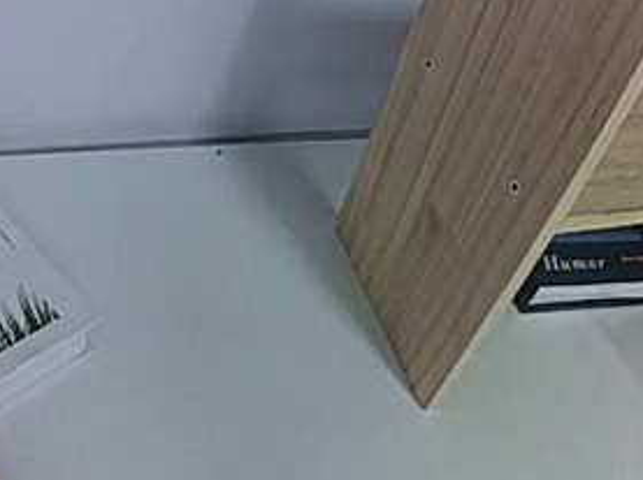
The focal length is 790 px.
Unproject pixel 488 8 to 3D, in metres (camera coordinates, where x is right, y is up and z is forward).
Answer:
(0.107, 0.147, 0.481)

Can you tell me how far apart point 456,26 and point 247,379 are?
0.296 m

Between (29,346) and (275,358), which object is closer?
(29,346)

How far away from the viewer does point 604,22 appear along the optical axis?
0.396 metres

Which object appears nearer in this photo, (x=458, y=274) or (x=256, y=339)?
(x=458, y=274)

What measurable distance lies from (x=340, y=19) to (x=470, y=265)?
0.319 metres

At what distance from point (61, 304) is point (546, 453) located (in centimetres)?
38.7

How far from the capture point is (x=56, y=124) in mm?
698

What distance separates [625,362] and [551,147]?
13.11 inches

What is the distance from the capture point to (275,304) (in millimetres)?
638

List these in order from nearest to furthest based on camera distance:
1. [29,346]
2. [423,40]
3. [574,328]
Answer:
[29,346]
[423,40]
[574,328]

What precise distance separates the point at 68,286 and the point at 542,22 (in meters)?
0.364

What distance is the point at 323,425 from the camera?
1.875 ft

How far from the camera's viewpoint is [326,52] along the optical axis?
0.760 metres

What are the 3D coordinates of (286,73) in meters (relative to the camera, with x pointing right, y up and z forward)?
(-0.035, 0.164, 0.764)

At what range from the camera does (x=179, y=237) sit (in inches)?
26.09

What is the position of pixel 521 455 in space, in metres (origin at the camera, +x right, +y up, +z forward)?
(0.154, -0.172, 0.593)

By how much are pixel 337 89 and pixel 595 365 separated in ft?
1.241

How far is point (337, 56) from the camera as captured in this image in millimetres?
773

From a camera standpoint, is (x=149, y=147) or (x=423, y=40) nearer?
(x=423, y=40)

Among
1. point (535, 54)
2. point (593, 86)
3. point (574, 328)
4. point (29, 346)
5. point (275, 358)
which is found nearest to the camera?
point (593, 86)

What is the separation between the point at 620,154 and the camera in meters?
0.532

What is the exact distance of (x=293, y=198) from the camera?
734 mm
